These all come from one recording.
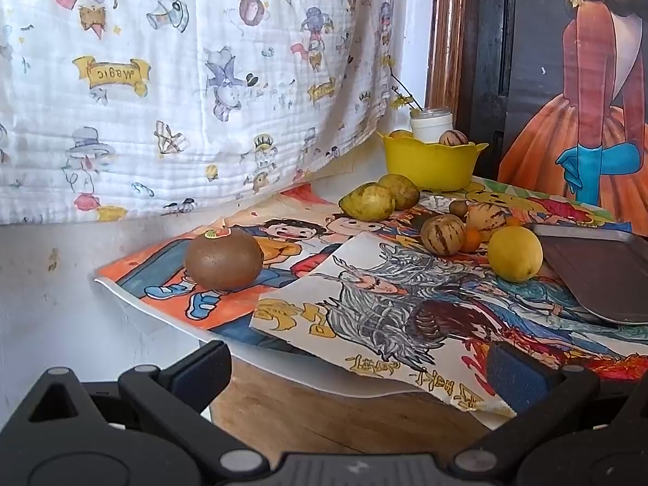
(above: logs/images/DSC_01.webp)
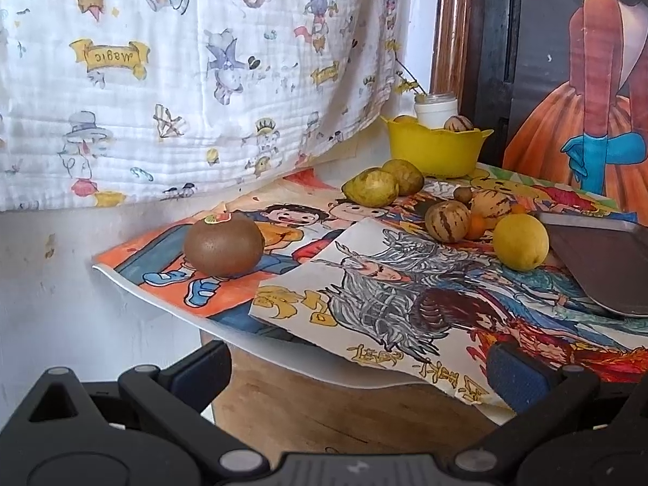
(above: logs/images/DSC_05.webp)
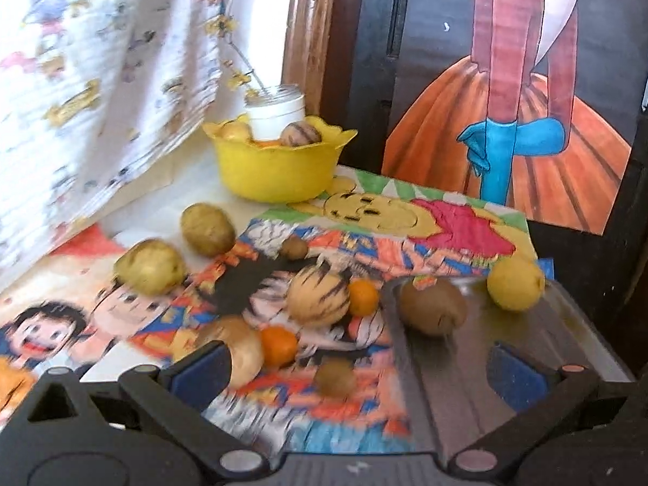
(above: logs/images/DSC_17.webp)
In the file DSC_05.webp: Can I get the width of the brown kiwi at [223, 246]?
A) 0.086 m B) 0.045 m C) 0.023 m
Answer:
B
